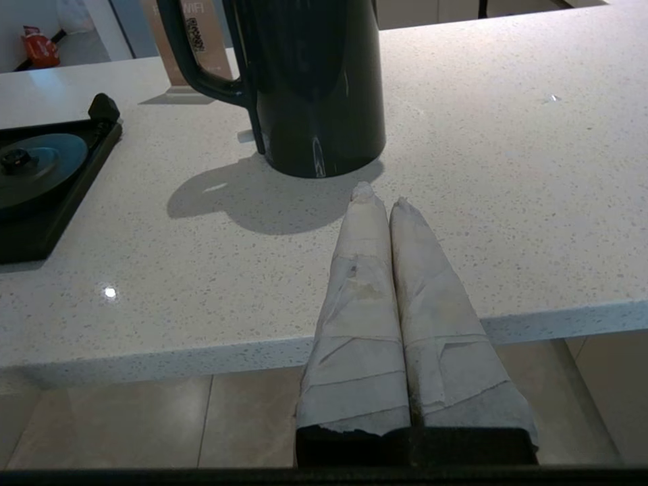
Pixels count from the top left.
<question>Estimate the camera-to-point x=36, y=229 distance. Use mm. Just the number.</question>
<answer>445</answer>
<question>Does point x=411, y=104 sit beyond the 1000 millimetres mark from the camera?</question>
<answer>No</answer>
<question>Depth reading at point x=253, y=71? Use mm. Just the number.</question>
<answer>400</answer>
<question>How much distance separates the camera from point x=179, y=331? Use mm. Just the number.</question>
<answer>336</answer>
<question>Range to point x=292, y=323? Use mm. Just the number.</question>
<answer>326</answer>
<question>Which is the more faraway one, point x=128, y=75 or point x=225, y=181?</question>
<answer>point x=128, y=75</answer>
